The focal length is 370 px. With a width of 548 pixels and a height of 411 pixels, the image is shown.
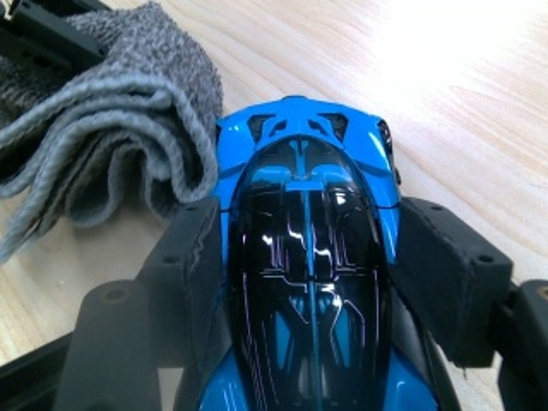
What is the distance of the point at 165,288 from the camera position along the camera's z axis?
0.06 metres

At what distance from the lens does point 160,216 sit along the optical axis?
5.28 inches

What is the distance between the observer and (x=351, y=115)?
0.14 m

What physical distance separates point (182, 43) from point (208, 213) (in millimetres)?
89

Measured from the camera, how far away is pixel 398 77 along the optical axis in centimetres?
18.6

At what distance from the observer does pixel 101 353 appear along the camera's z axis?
0.158 ft

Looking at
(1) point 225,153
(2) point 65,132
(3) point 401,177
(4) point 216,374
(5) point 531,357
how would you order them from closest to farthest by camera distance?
(5) point 531,357 → (4) point 216,374 → (2) point 65,132 → (1) point 225,153 → (3) point 401,177

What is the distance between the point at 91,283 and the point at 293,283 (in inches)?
3.18

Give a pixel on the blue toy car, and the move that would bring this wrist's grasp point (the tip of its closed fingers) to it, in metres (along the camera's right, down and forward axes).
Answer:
[303,249], offset (-0.002, 0.005, -0.016)

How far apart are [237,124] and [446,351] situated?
104mm

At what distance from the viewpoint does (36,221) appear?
0.12m

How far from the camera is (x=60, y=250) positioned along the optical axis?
0.14 m

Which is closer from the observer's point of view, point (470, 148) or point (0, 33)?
point (0, 33)

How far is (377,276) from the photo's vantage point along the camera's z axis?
0.276 feet

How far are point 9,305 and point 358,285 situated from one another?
0.12 m

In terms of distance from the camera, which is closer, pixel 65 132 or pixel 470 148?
pixel 65 132

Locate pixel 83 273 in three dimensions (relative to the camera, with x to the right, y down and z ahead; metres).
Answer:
(-0.069, 0.025, 0.135)

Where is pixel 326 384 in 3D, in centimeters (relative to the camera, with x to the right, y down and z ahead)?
(1.2, 4.0, 8.3)
